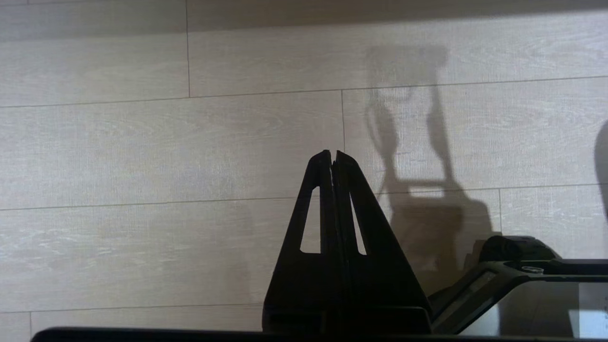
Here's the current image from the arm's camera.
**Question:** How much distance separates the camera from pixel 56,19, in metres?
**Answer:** 0.589m

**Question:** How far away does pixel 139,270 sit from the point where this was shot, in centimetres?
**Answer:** 58.6cm

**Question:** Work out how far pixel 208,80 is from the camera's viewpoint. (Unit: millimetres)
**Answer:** 584mm

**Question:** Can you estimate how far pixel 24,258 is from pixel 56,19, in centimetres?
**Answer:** 46.6cm

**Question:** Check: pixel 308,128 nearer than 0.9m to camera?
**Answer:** yes

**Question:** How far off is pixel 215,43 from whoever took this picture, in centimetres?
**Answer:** 58.3cm

